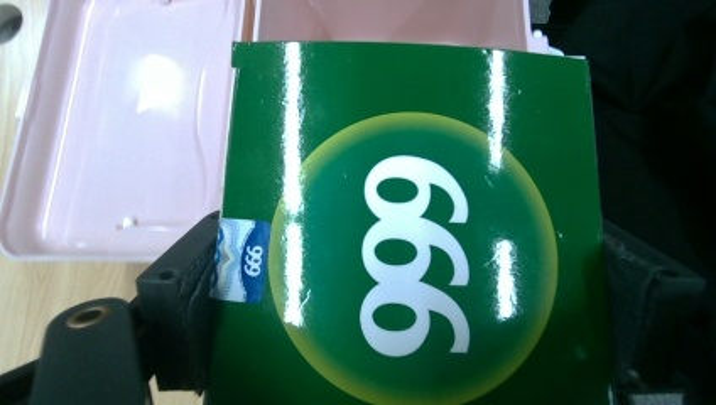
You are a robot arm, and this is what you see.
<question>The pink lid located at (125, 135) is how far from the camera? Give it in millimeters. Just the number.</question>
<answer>243</answer>
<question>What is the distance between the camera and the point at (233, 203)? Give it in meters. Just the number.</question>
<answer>0.075</answer>
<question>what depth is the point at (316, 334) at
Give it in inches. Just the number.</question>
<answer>2.8</answer>
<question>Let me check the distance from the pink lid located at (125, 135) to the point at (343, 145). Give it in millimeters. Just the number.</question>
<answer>228</answer>
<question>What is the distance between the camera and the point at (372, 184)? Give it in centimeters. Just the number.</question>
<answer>7.4</answer>
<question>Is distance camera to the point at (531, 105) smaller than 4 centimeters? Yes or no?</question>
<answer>no</answer>
